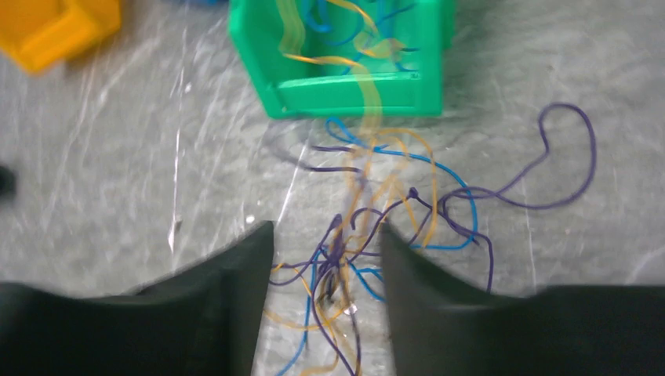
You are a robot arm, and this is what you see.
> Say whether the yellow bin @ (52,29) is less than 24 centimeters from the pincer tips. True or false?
False.
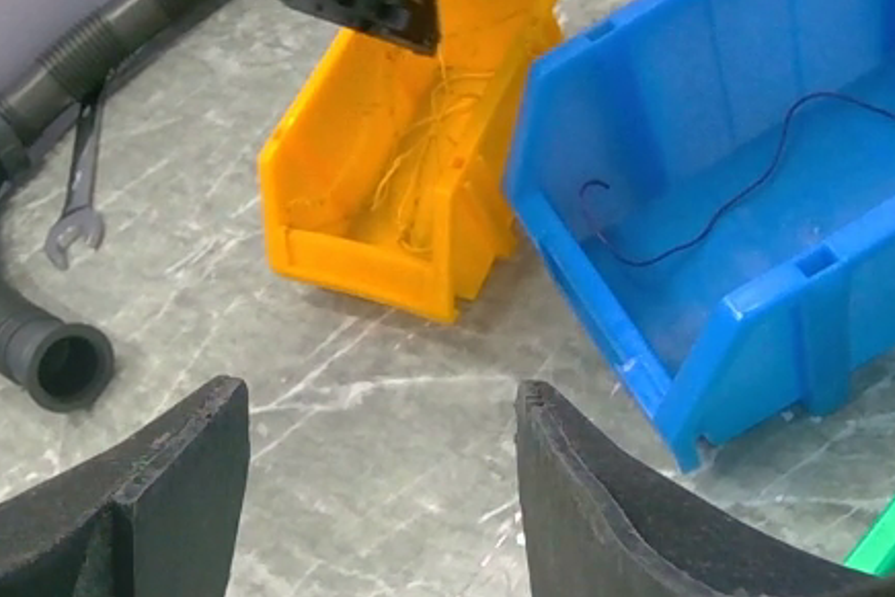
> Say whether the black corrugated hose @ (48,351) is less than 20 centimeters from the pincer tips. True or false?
False.
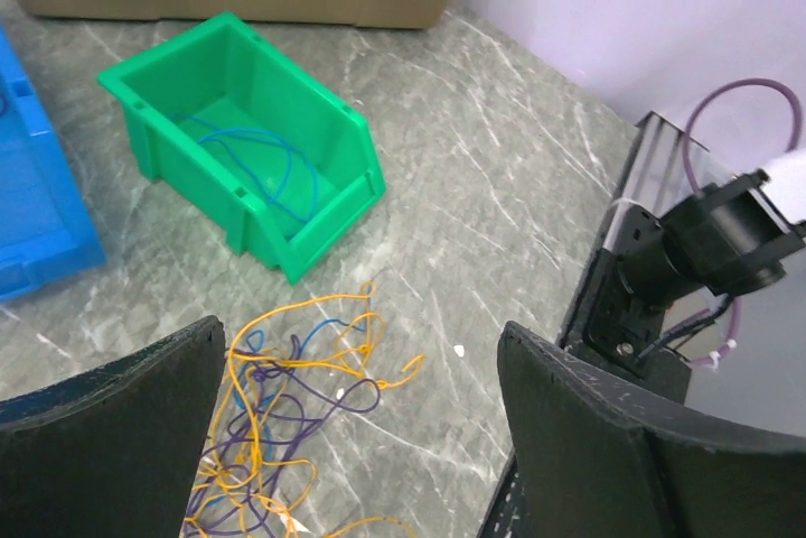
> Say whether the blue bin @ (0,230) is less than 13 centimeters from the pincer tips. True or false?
False.
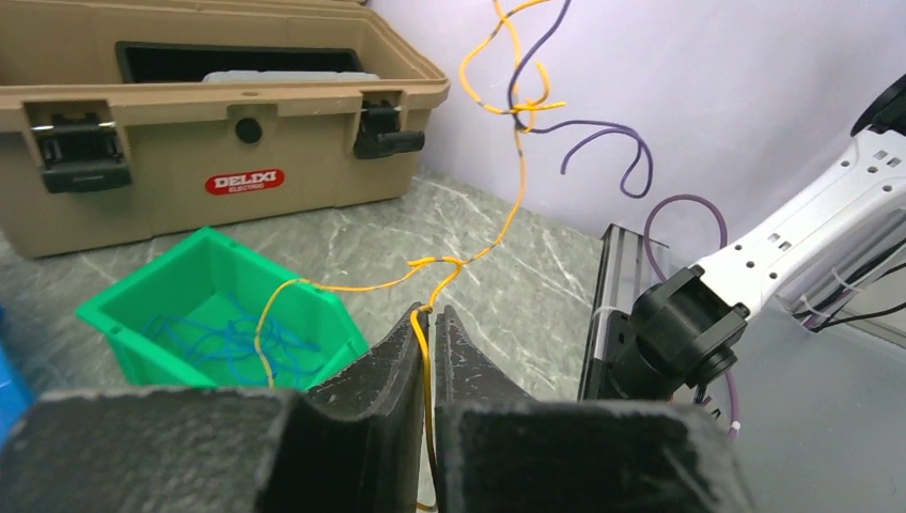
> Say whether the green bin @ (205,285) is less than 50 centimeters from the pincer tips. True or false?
True.
